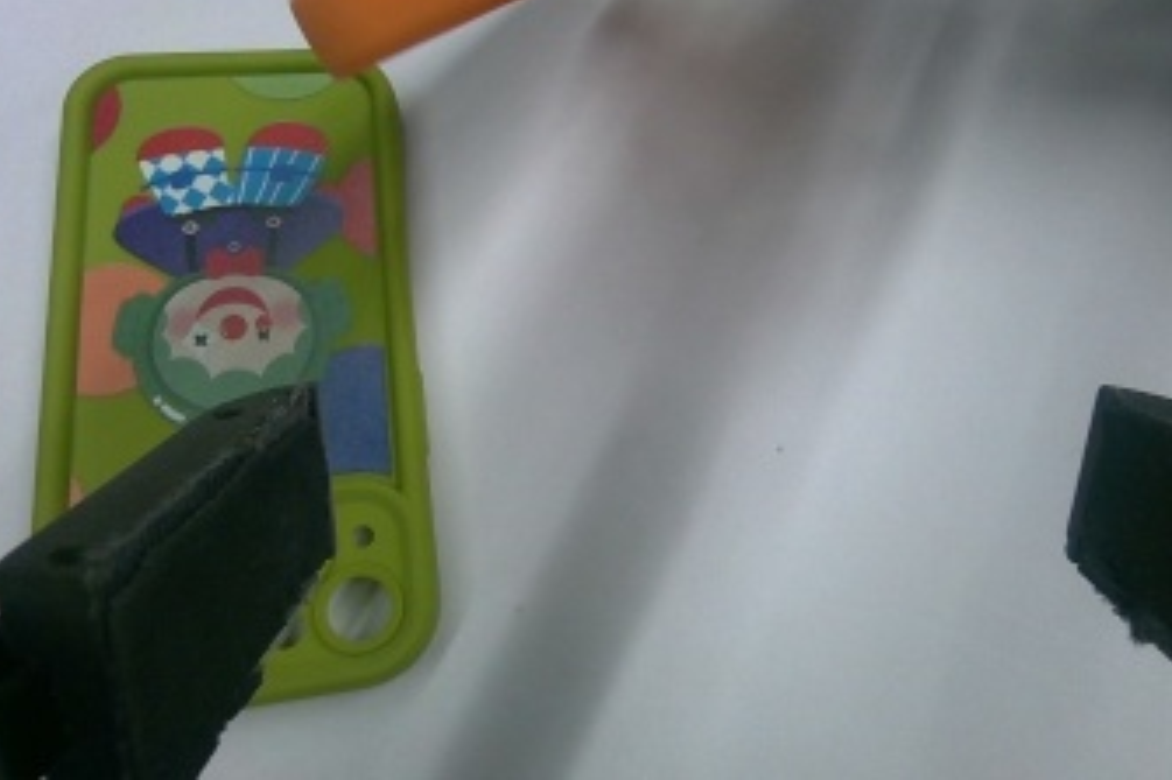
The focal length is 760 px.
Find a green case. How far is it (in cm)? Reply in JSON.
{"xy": [232, 292], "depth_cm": 17.1}
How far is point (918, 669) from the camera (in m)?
0.179
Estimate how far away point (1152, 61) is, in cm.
25.6
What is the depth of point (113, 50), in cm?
19.7
